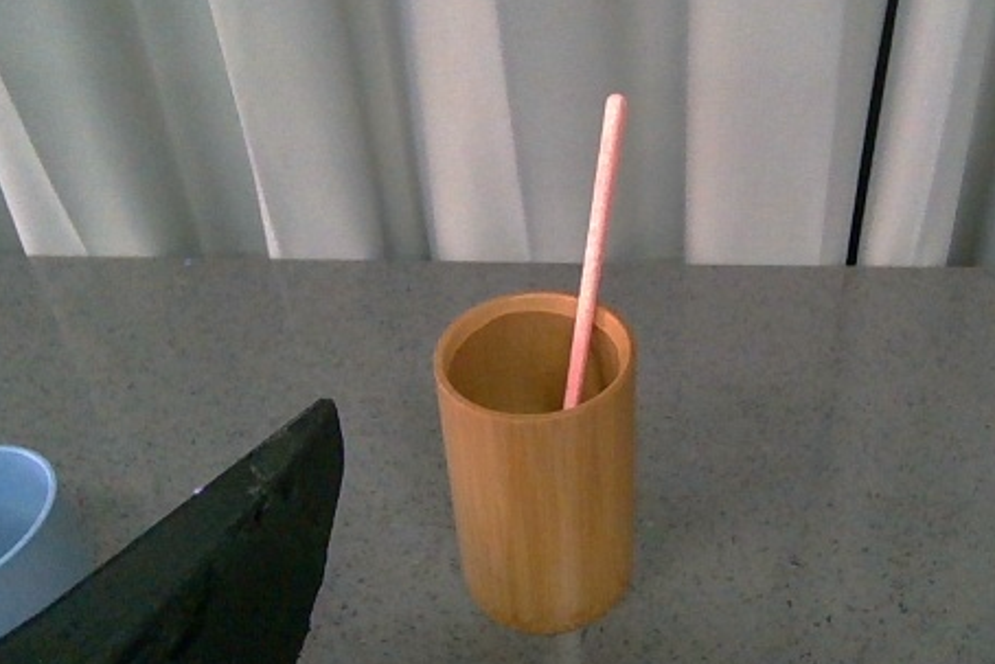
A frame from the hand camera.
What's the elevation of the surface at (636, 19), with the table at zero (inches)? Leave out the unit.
7.1
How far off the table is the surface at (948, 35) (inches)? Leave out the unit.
7.1
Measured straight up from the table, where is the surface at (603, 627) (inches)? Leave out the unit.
0.0
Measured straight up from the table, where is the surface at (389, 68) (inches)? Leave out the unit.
5.6
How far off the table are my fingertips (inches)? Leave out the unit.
10.7
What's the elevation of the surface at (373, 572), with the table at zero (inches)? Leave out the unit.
0.0
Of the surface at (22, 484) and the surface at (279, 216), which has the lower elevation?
surface at (279, 216)
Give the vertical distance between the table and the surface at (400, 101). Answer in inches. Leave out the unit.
4.6
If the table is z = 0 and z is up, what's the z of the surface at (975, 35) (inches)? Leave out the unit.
7.0
